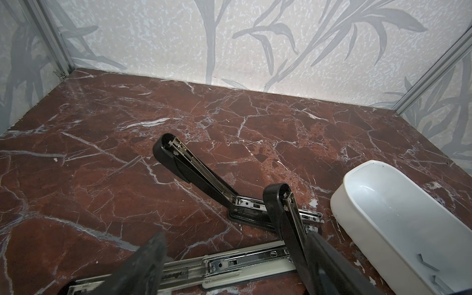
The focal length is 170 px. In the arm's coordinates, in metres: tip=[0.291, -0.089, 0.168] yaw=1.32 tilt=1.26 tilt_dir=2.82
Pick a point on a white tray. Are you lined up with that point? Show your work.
White tray: at (395, 222)
Where the gripper would land if lowered vertically: (207, 286)
Gap right in the picture ≈ 0.356 m
Gap up in the picture ≈ 0.096 m
Picture right, in the arm's axes = (cos(yaw), sin(yaw)) = (cos(1.32), sin(1.32)) = (0.248, 0.969)
Picture up, in the arm's axes = (-sin(yaw), cos(yaw)) = (-0.969, 0.248)
Move = gap right × picture right + gap up × picture up = 0.356 × (0.248, 0.969) + 0.096 × (-0.969, 0.248) = (-0.005, 0.369) m
Goal = tip + move = (0.291, -0.089) + (-0.005, 0.369) = (0.286, 0.280) m
Distance to move = √((-0.005)² + 0.369²) = 0.369 m
Lined up (within 0.02 m)? 0.369 ≥ 0.02, so no
